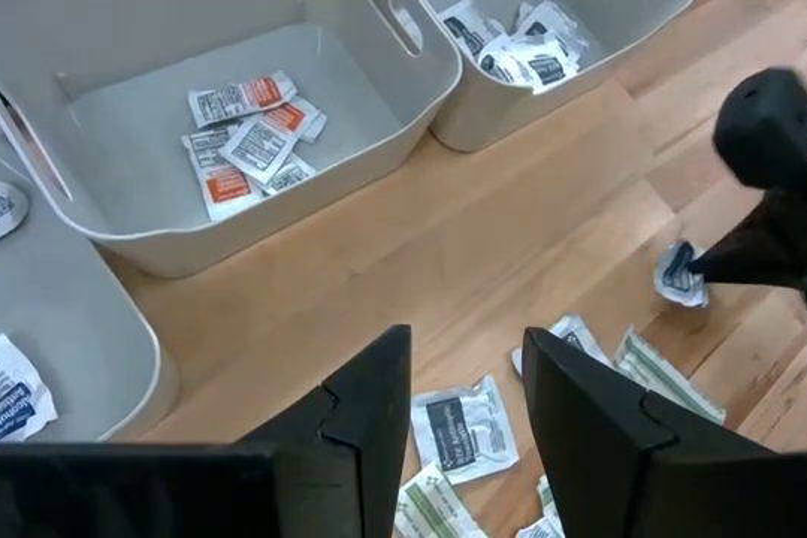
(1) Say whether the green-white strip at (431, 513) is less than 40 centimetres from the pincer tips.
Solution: Yes
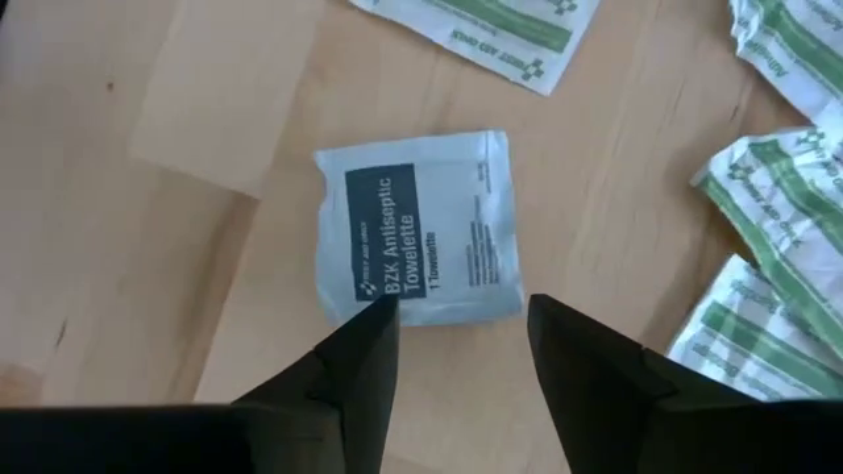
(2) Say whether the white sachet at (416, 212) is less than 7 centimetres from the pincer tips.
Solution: Yes
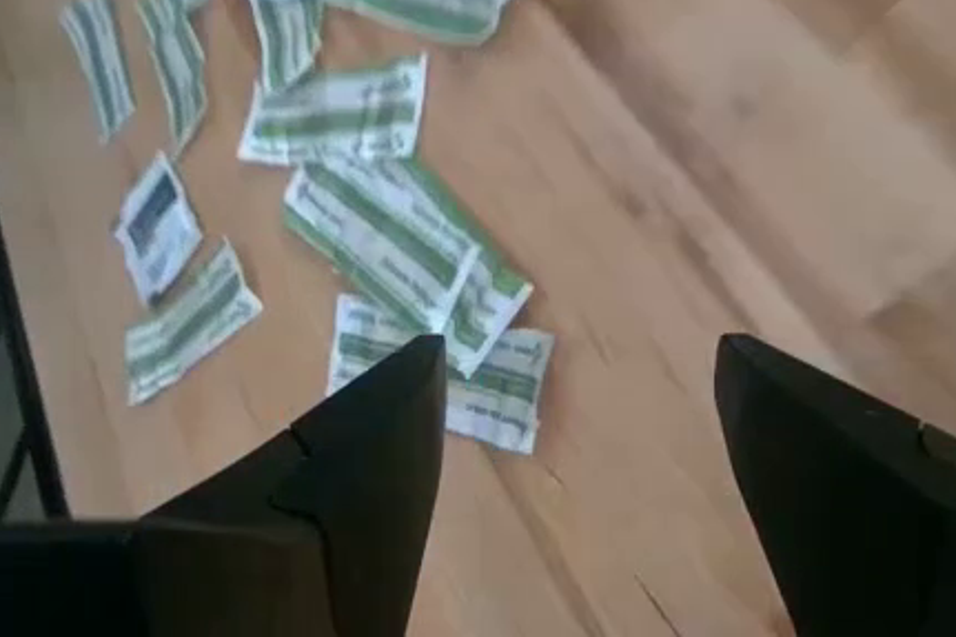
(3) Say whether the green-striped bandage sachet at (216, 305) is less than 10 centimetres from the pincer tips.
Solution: No
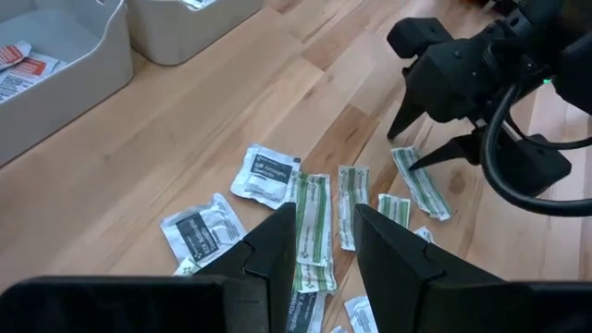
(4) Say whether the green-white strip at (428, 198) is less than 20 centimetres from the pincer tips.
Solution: No
